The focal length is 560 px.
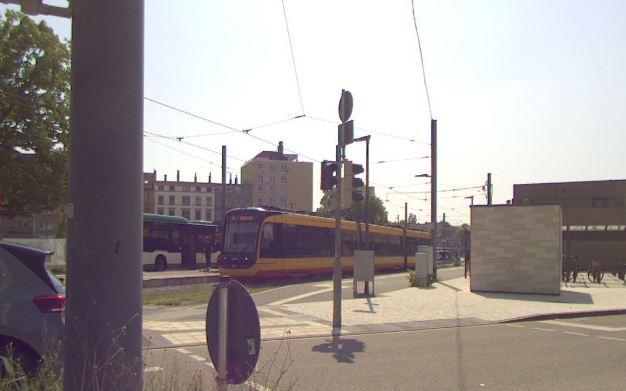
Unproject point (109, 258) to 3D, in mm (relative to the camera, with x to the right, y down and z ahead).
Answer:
(-885, 259, 2326)

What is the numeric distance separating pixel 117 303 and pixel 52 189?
1798 inches

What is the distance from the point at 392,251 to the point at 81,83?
41.7 m

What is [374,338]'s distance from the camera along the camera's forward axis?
9195mm

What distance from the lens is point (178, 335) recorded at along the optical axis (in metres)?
8.75

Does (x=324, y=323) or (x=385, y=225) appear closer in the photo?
(x=324, y=323)

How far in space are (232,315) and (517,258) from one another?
17.5 metres

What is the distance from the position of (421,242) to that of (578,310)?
7.97 m

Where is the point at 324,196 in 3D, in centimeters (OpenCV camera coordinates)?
(22, 3, 1094)

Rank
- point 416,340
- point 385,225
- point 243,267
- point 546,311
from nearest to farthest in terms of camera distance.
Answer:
1. point 416,340
2. point 546,311
3. point 243,267
4. point 385,225

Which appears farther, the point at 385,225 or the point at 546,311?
the point at 385,225

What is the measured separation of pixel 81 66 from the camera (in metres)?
2.38

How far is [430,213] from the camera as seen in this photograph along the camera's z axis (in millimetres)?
25875

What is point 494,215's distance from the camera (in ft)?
63.8

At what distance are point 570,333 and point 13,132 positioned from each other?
42.5m

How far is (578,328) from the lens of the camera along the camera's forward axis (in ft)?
34.7

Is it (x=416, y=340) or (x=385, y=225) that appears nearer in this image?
(x=416, y=340)

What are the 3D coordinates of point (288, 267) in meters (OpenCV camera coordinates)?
(-1.20, 3.35, 26.78)

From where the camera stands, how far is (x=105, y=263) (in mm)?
2325

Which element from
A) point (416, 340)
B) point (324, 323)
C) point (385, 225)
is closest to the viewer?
point (416, 340)

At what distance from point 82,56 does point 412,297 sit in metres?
13.6

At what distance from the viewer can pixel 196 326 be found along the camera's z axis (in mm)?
9837

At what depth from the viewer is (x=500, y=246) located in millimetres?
19279
